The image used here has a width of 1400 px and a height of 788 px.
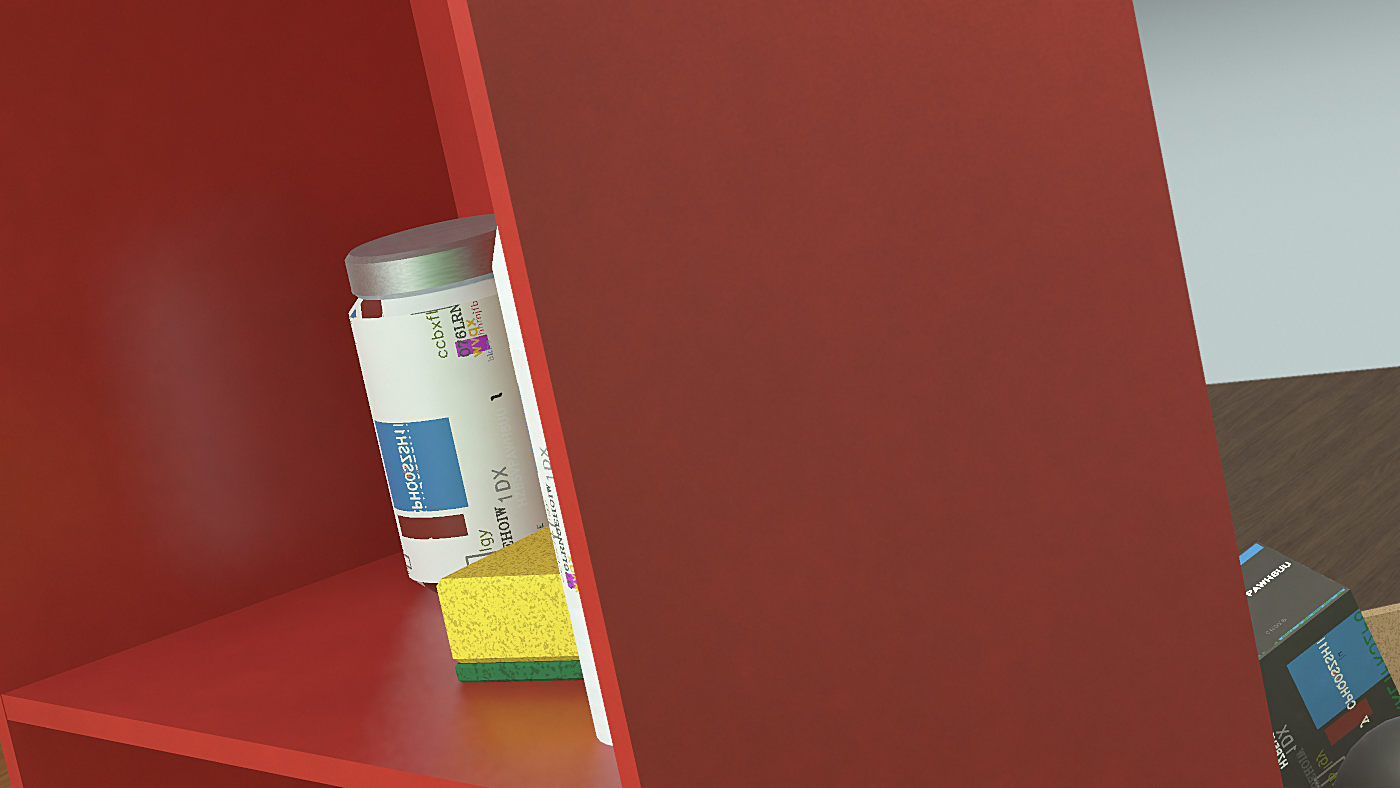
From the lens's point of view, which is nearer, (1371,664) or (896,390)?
(896,390)

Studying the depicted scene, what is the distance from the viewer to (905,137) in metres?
1.112

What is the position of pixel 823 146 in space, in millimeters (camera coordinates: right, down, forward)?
(33, -66, 1095)

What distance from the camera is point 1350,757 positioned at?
4.995 feet

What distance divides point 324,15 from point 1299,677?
478 millimetres

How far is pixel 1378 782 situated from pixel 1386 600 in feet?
11.870

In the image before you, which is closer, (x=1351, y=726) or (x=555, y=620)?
(x=555, y=620)

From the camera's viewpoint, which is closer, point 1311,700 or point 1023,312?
point 1023,312

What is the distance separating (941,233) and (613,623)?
0.149m

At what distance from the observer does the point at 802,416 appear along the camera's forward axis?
109.4 centimetres

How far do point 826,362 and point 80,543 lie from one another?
38.7 cm

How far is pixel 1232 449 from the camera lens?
6.067 meters

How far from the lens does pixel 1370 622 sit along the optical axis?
1.792 metres

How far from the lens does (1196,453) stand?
3.864 ft

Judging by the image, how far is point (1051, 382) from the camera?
1145mm

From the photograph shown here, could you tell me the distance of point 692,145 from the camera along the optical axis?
1070 mm

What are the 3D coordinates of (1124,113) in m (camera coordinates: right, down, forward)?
(0.121, -0.080, 1.158)
